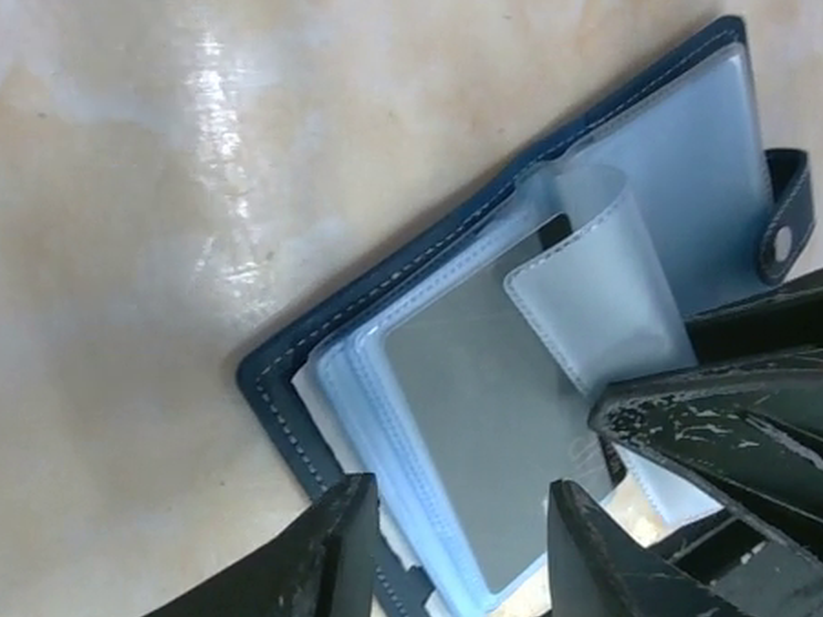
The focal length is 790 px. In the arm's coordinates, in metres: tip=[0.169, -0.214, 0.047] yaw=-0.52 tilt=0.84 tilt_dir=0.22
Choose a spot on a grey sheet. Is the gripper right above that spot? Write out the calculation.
Grey sheet: pixel (491, 407)
Spot straight below the gripper: (373, 454)
Error right in the picture ≈ 0.031 m
Error up in the picture ≈ 0.005 m
Picture right, in the arm's axes = (cos(yaw), sin(yaw)) = (cos(-0.52), sin(-0.52)) = (0.868, -0.497)
Picture up, in the arm's axes = (-sin(yaw), cos(yaw)) = (0.497, 0.868)
Move = error right · picture right + error up · picture up = 0.031 · (0.868, -0.497) + 0.005 · (0.497, 0.868) = (0.029, -0.011) m
Goal = tip + move = (0.169, -0.214) + (0.029, -0.011) = (0.198, -0.225) m
Length of the move = √(0.029² + (-0.011)²) = 0.031 m
Lined up (within 0.02 m)? 0.031 ≥ 0.02, so no
